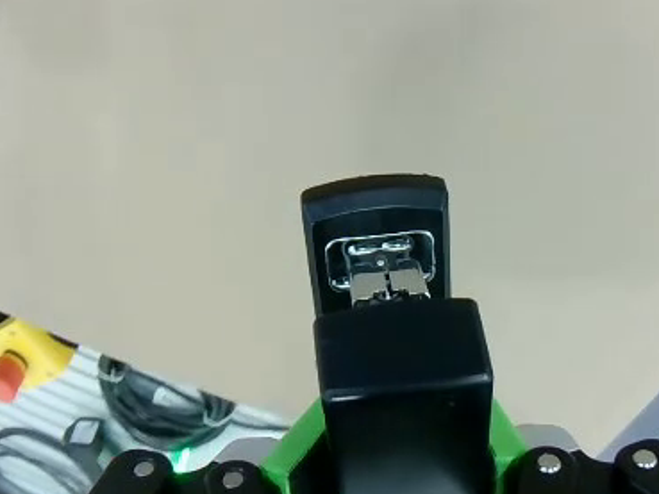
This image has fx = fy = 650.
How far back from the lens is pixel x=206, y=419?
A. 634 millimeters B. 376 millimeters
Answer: A.
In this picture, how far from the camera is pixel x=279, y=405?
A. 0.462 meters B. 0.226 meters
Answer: A.
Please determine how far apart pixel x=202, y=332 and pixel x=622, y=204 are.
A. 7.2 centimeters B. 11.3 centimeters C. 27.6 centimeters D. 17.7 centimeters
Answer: C.
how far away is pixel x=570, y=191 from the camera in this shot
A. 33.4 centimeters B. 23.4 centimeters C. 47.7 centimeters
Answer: A.
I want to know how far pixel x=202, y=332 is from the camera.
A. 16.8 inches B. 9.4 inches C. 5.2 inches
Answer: A.
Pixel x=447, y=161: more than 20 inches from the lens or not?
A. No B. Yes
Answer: A.
